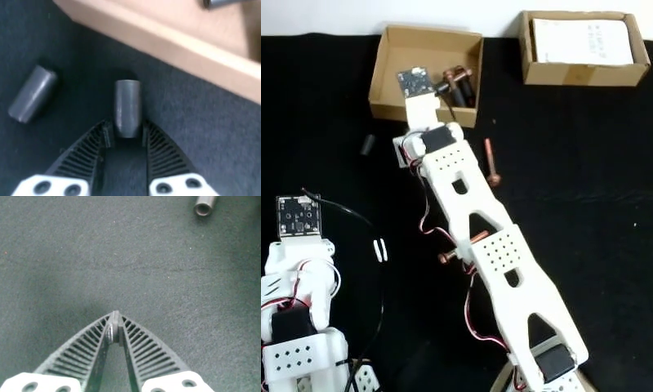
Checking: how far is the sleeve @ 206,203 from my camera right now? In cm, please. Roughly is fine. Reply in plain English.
The sleeve @ 206,203 has a depth from the camera of 18 cm.
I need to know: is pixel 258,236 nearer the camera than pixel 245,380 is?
no
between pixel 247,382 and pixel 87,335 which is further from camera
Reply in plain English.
Between pixel 87,335 and pixel 247,382, the one that lies farther from the camera is pixel 247,382.
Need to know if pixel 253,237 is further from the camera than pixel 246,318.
yes
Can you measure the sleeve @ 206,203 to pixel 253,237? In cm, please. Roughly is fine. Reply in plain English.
The segment joining the sleeve @ 206,203 and pixel 253,237 has a length of 5 cm.
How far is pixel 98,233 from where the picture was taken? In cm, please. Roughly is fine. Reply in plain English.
The picture puts pixel 98,233 at a depth of 20 cm.
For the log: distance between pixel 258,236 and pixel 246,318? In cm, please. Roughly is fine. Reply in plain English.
Pixel 258,236 and pixel 246,318 sit about 8 cm from each other.
